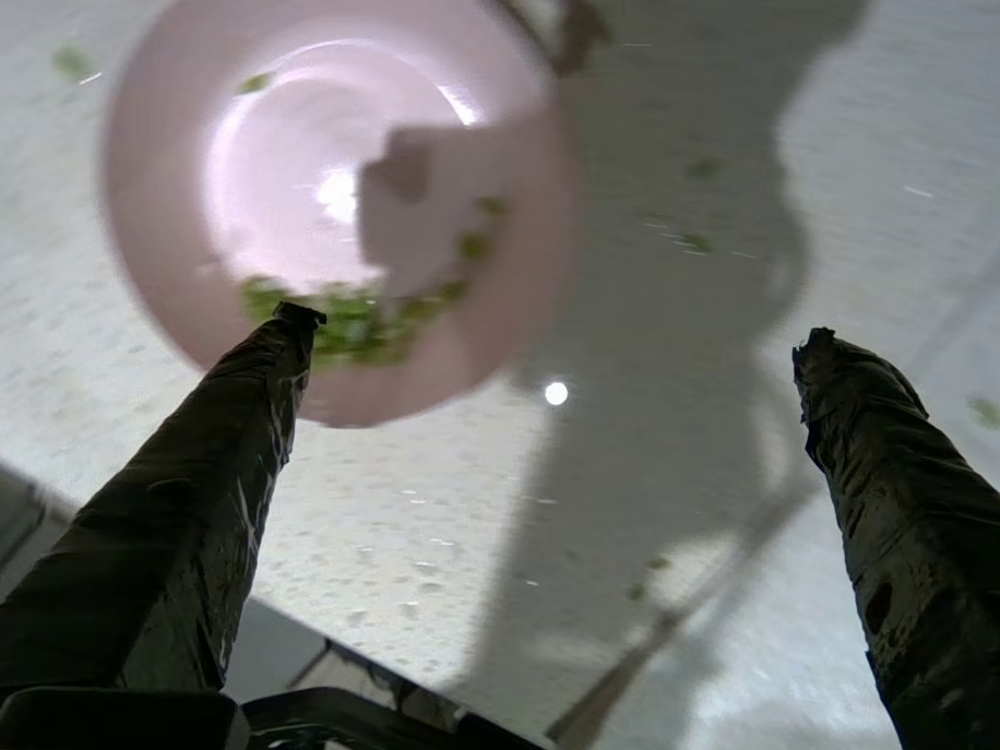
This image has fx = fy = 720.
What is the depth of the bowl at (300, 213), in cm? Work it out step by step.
True size ≈ 13.6 cm
Endpoints: (106, 213), (573, 213)
Size in pixels = 573 − 106 = 467 px
Depth = focal length × true size ÷ size in pixels = 720 × 13.6 ÷ 467 = 21.0 cm
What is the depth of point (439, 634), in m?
0.303
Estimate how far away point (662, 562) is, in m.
0.295
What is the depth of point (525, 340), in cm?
24.2
